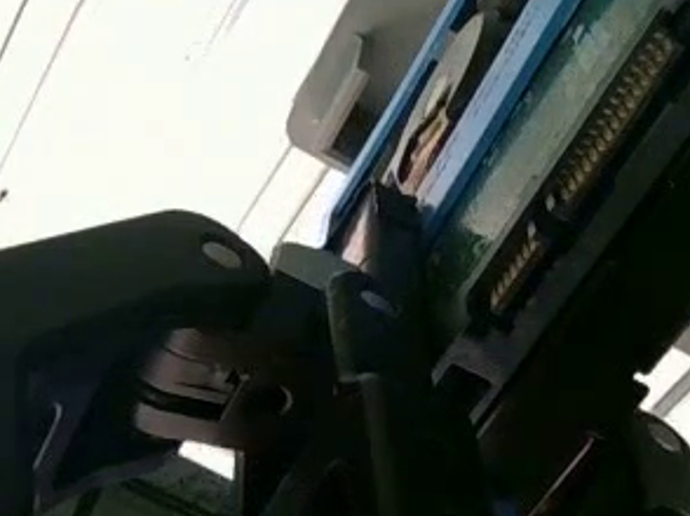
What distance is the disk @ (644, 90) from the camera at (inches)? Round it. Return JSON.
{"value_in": 4}
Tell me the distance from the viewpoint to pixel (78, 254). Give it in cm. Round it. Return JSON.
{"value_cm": 10}
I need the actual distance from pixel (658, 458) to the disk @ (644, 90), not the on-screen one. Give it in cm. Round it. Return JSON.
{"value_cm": 5}
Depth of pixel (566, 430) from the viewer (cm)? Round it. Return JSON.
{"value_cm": 12}
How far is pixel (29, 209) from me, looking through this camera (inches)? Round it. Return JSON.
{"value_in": 15}
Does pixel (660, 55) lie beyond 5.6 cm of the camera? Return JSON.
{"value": true}
